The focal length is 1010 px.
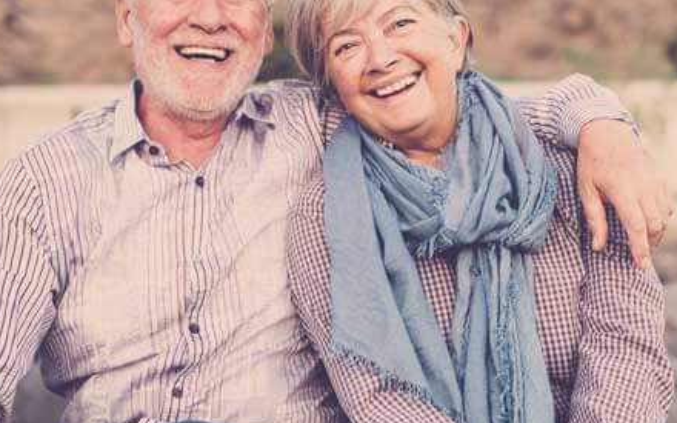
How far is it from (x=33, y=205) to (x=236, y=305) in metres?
0.56

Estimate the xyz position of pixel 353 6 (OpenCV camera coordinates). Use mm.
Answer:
(38, -521, 2560)

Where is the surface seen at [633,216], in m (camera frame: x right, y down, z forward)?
(0.69, 0.01, 2.33)

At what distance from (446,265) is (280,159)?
0.55m

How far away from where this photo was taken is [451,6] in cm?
267

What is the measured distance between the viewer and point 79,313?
2564 millimetres

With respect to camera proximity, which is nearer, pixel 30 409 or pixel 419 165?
pixel 419 165

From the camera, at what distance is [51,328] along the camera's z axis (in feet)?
8.59

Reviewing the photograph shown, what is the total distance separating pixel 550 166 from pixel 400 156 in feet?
1.27

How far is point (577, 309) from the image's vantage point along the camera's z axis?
8.29 ft

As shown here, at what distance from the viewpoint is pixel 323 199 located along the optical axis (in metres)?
2.51

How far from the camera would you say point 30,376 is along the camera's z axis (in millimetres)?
5079

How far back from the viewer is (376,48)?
254cm

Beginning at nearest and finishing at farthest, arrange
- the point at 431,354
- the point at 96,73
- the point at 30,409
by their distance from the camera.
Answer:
the point at 431,354, the point at 30,409, the point at 96,73

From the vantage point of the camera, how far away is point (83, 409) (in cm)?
257

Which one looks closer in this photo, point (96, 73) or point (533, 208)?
point (533, 208)

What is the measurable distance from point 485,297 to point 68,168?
1104 mm

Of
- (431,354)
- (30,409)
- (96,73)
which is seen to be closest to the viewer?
(431,354)

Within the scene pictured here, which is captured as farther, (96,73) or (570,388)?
(96,73)

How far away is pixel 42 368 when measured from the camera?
2.71m

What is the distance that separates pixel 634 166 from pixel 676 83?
29.5 feet

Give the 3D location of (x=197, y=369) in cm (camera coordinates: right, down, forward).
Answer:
(-35, 39, 252)

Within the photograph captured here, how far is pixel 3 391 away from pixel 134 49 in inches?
39.3
